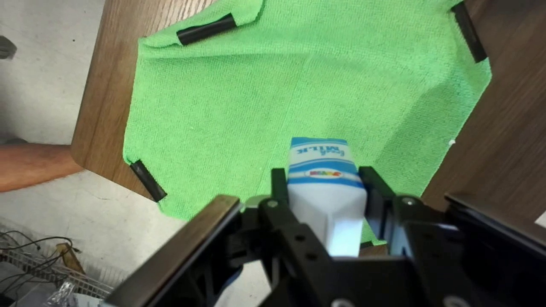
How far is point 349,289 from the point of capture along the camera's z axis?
0.072 m

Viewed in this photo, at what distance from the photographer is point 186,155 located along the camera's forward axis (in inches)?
12.43

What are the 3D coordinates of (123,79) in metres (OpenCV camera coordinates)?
(-0.143, -0.072, 0.298)

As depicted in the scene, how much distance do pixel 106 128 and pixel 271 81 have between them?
0.582 ft

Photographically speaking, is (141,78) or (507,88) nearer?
(507,88)

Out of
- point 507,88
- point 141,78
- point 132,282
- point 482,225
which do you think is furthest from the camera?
point 141,78

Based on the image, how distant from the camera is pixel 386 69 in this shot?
249mm

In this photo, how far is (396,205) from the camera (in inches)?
4.88

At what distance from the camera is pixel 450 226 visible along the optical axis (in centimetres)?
11.6

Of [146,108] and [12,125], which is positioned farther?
[12,125]

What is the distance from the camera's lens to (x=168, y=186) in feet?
1.087

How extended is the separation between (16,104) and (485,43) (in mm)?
1278

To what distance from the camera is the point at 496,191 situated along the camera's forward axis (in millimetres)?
286

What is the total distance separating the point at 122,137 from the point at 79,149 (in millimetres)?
53

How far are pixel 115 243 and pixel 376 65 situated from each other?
4.183 ft

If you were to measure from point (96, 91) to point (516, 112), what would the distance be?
37.9 centimetres

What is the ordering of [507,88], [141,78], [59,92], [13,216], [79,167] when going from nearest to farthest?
[507,88] < [141,78] < [79,167] < [59,92] < [13,216]

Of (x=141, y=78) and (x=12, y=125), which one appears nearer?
(x=141, y=78)

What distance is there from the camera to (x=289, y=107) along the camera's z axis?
285mm

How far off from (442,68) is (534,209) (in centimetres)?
16.3

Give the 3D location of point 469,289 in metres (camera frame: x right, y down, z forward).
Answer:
(0.046, 0.031, 0.073)

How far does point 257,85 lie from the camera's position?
28.2 cm

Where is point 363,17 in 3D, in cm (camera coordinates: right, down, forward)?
(7.1, -10.9, 24.8)
